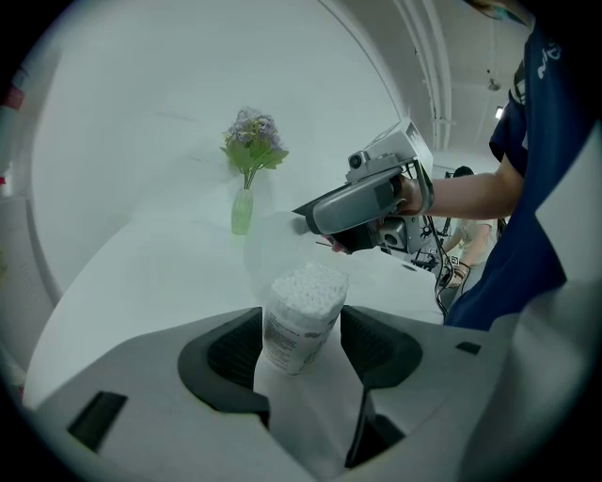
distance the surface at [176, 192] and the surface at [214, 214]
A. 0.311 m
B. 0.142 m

B.

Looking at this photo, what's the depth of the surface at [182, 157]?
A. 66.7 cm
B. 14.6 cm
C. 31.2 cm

C.

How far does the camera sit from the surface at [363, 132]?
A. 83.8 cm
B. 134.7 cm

A.

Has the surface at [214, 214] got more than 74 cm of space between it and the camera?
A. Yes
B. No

B.

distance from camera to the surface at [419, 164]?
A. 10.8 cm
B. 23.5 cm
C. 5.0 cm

A.

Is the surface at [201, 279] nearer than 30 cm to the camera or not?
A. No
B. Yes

B.

